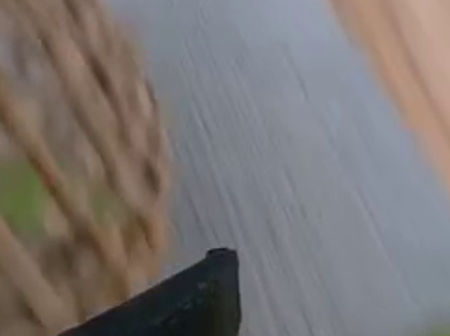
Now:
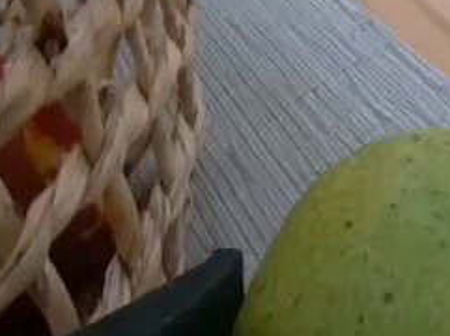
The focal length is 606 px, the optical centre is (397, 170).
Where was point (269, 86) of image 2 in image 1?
[351, 194]
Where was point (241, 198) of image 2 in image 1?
[327, 271]
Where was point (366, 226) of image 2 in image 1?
out of view
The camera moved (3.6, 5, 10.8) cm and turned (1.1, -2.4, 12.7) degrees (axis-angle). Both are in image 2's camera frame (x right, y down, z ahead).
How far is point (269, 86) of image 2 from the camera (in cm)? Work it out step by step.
In image 1: (351, 194)
Lens distortion: small
Without the rotation = (351, 194) rotated by (-1.1, 2.4, -12.7) degrees = (384, 212)
Disparity in y = 212 - 86 = 126 px
Pixels from centre = 212 - 170 = 42 px
Depth = (focal length · move down - pixels from centre · move ahead) / disparity = (606 · 5 - 42 · 10.8) / 126 = (3030 - 453.6) / 126 = 2576.4 / 126 = 20.4 cm
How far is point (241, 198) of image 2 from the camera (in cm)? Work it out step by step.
In image 1: (327, 271)
Lens distortion: small
Without the rotation = (327, 271) rotated by (-1.1, 2.4, -12.7) degrees = (377, 293)
Disparity in x = 377 - 241 = 136 px
Pixels from centre = 377 - 397 = -20 px
Depth = (focal length · move right - pixels from centre · move ahead) / disparity = (606 · 3.6 - (-20) · 10.8) / 136 = (2181.6 - (-216)) / 136 = 2397.6 / 136 = 17.6 cm
